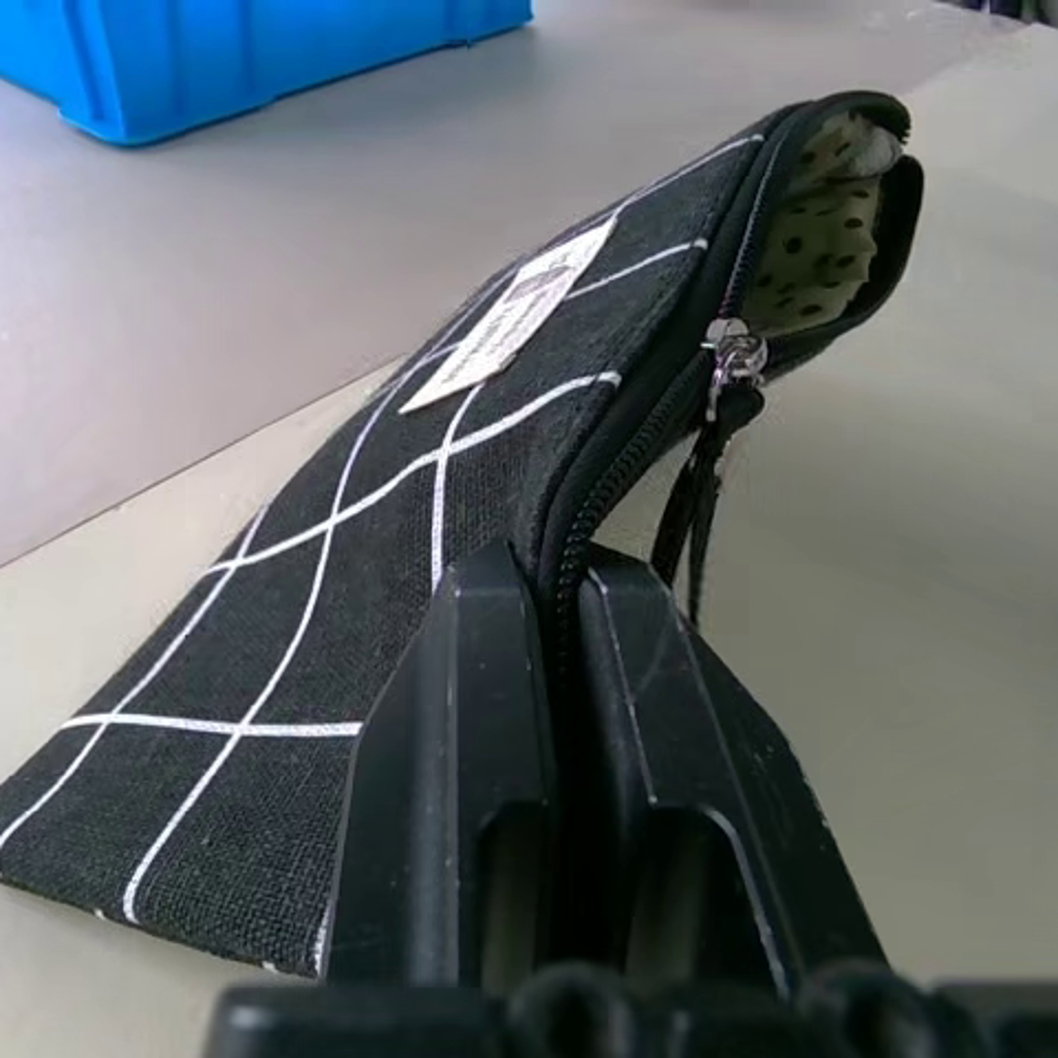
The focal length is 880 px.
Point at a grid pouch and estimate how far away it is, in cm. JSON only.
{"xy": [175, 814], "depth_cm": 12.7}
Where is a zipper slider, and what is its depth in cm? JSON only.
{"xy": [739, 353], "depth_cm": 11.1}
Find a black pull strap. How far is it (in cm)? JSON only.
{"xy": [691, 512], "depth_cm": 11.8}
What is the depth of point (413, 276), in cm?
27.6
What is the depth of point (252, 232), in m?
0.290
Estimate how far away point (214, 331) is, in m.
0.248
